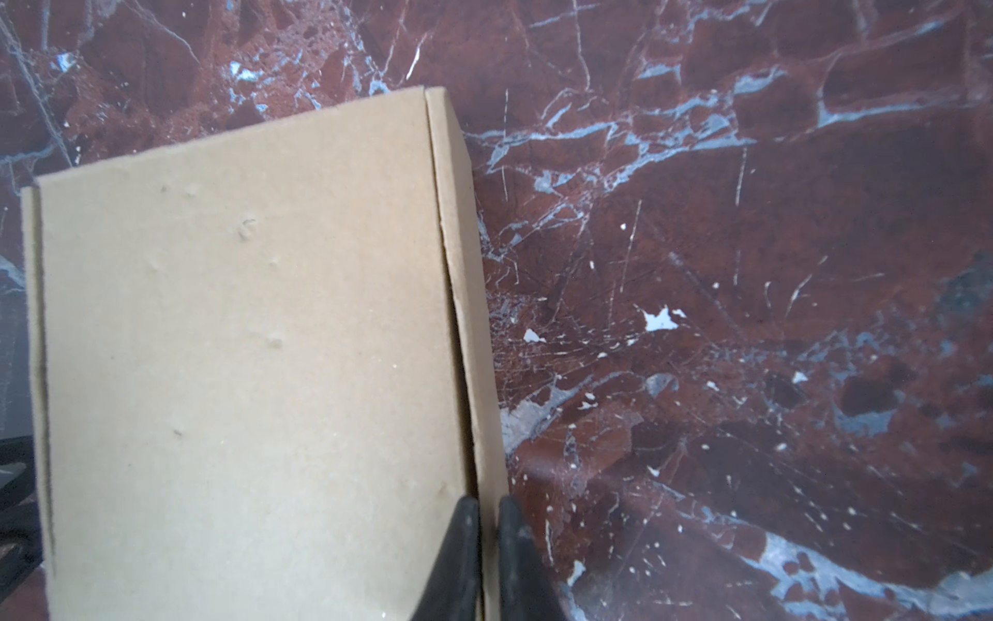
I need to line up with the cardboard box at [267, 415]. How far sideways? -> 6.8 centimetres left.
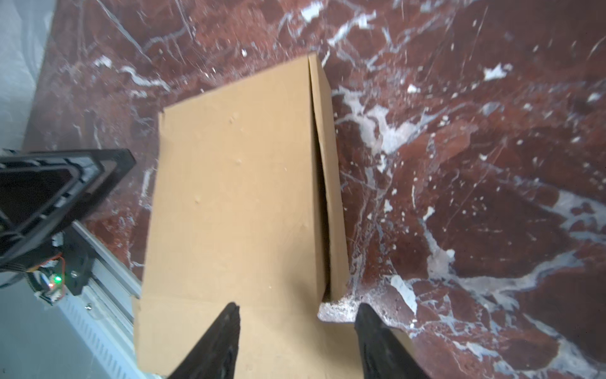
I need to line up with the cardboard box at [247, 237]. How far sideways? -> 3.5 centimetres left.
